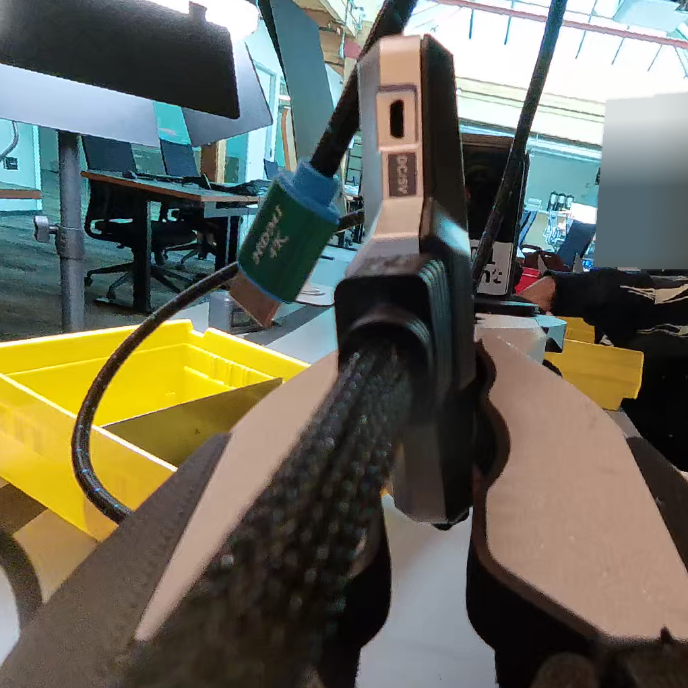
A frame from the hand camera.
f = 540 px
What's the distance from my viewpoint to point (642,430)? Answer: approximately 1.01 m
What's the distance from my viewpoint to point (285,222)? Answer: approximately 0.13 m
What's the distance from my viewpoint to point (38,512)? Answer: approximately 0.45 m
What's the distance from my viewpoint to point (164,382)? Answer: approximately 0.61 m
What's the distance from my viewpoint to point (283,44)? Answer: approximately 1.10 m
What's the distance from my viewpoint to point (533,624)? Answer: approximately 0.06 m
